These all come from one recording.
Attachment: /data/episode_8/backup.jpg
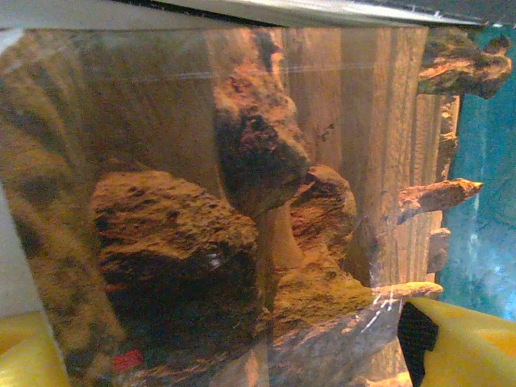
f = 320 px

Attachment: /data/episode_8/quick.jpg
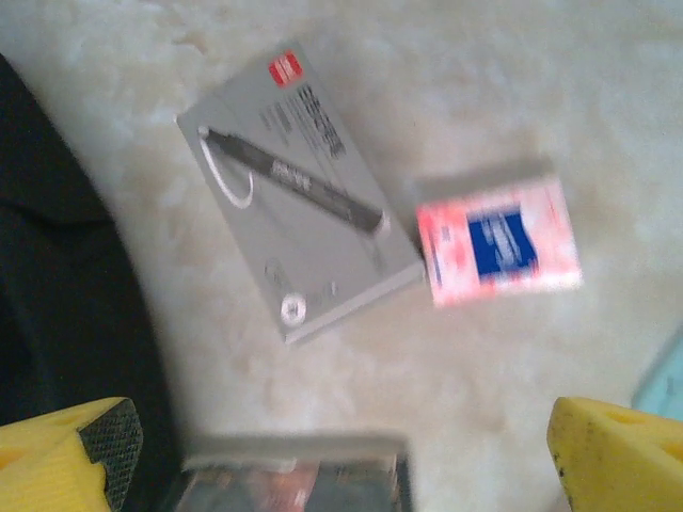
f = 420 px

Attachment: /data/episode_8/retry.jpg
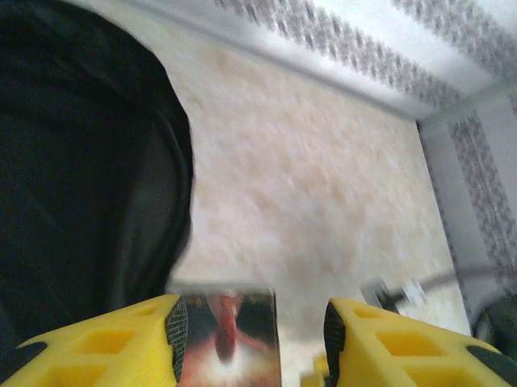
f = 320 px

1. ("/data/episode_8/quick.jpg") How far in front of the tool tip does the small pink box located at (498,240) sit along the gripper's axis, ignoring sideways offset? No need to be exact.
124mm.
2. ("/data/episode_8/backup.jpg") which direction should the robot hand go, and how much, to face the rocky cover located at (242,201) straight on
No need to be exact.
Left 4mm, up 31mm.
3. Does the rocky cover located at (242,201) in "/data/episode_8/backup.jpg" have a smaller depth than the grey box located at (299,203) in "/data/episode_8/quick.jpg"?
Yes.
